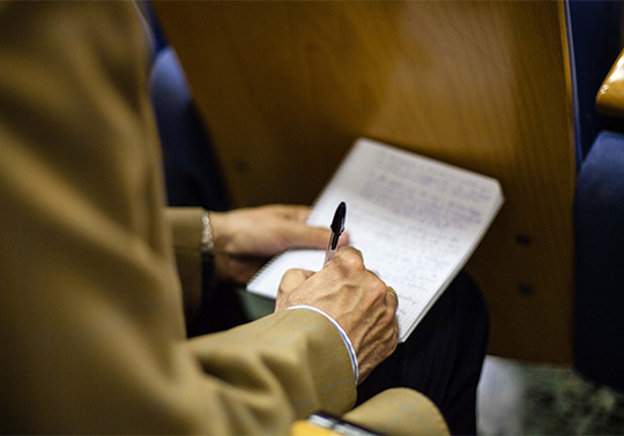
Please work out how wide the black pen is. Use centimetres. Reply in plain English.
Side to side, the width of the black pen is about 1.0 centimeters.

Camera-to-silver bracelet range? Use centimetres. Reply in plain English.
The camera's distance to the silver bracelet comes out to 98.9 centimeters.

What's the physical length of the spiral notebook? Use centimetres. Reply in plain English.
The estimate for the length of the spiral notebook is 26.7 centimeters.

